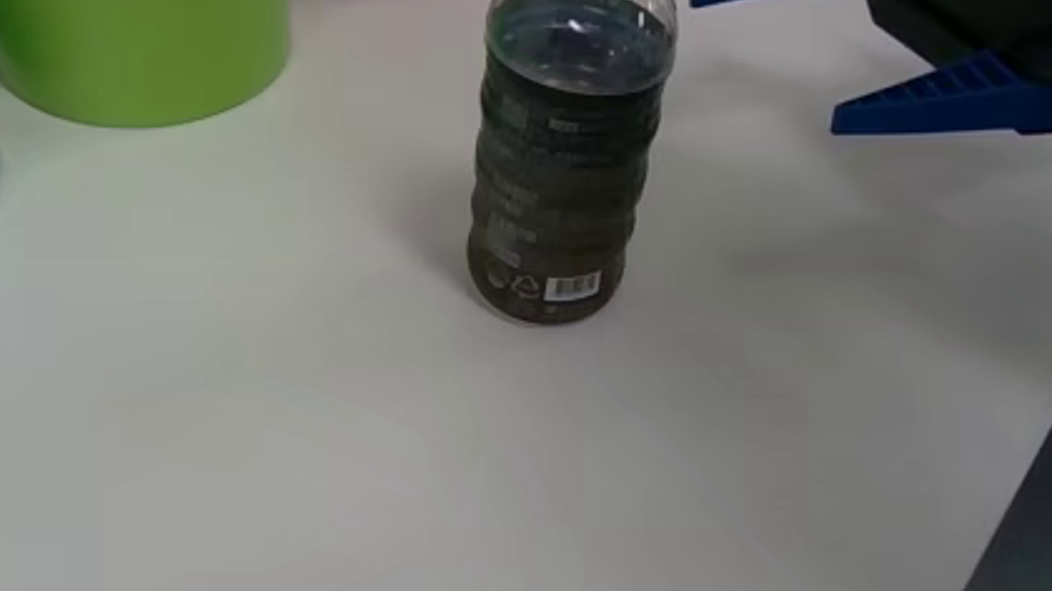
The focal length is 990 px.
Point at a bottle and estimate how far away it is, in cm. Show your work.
Position in the image: (579, 48)
Edge pixels: (488, 73), (662, 88)
Size in pixels = sqrt((662 - 488)^2 + (88 - 73)^2) = 175 px
Physical size ≈ 6.1 cm
Depth = focal length * physical size / size in pixels = 990 * 6.1 / 175 = 34.5 cm
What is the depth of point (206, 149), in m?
0.47
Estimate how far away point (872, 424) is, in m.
0.39
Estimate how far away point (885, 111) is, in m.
0.38
